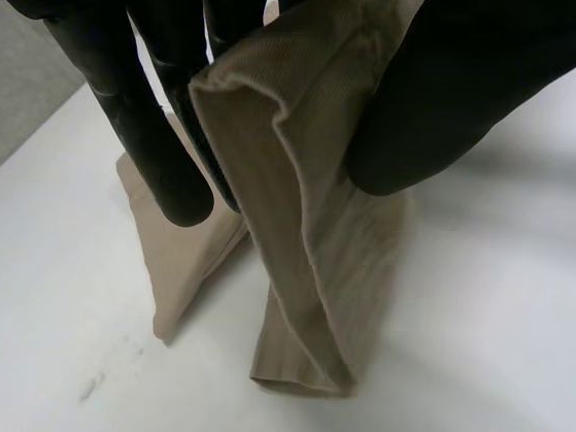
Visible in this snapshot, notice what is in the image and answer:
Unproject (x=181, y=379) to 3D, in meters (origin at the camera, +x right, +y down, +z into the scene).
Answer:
(-0.077, 0.119, 0.292)

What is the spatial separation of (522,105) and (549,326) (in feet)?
0.56

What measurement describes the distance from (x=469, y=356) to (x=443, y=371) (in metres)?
0.02

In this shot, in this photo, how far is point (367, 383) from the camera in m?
0.23

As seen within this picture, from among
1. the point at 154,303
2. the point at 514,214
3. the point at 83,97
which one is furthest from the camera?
the point at 83,97

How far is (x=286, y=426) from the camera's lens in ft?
0.79

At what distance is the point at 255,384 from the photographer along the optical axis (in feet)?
0.87

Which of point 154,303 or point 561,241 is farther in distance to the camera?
point 154,303

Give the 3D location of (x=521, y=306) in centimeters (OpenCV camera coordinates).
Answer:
(13.0, 5.0, 22.1)

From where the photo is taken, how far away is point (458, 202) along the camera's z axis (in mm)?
275

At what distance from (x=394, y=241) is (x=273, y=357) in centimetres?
11.3

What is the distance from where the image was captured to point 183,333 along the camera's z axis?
1.034ft

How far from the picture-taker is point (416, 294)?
25.1 cm

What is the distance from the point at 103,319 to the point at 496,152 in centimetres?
35.3

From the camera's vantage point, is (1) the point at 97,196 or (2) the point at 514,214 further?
(1) the point at 97,196

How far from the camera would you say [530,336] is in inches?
8.33

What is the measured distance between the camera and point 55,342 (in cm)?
37.3

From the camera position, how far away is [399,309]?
25.1cm

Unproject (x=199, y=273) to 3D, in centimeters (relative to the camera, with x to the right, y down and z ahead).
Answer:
(-7.3, 4.7, 33.3)

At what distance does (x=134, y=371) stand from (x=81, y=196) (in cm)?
28.8

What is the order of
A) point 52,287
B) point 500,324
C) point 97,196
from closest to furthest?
1. point 500,324
2. point 52,287
3. point 97,196

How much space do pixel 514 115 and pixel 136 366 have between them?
1.138ft

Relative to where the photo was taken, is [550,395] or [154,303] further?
[154,303]
